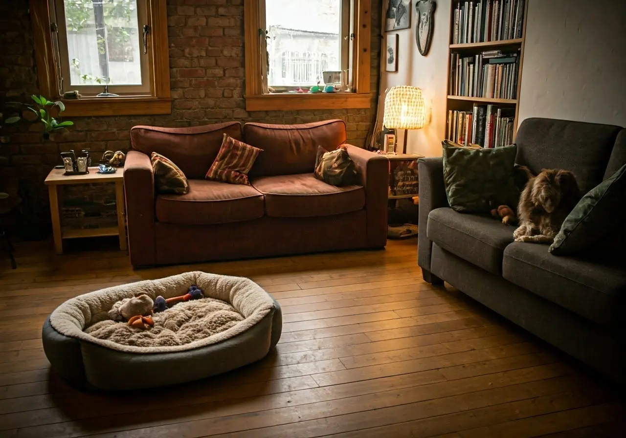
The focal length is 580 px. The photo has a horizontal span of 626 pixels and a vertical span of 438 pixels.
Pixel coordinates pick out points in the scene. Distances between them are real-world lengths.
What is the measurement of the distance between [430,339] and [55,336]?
5.50 ft

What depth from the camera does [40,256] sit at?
403 cm

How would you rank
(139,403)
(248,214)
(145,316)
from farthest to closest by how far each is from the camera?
(248,214), (145,316), (139,403)

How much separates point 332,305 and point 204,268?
1.03m

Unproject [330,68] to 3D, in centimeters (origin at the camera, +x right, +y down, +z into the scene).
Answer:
(16, -135, 524)

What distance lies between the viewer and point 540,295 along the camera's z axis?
254 cm

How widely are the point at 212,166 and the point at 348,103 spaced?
1.56 meters

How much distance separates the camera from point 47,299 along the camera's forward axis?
3262mm

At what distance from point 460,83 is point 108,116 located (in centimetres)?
274

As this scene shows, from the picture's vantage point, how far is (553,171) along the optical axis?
282 cm

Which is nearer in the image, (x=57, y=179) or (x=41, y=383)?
(x=41, y=383)

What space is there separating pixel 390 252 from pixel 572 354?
1.85 m

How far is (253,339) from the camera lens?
2465 mm

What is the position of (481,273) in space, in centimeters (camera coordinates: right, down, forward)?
(87, 28, 302)

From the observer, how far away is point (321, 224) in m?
4.05

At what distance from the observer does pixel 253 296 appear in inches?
108

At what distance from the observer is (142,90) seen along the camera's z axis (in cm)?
476

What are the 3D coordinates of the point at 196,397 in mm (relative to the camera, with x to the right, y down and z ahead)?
(-463, 710, 2314)

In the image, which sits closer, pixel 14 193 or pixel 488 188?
pixel 488 188

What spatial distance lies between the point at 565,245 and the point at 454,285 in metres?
0.90

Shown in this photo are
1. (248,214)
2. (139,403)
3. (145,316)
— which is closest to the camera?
(139,403)

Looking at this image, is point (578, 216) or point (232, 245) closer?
point (578, 216)

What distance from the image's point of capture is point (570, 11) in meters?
3.23
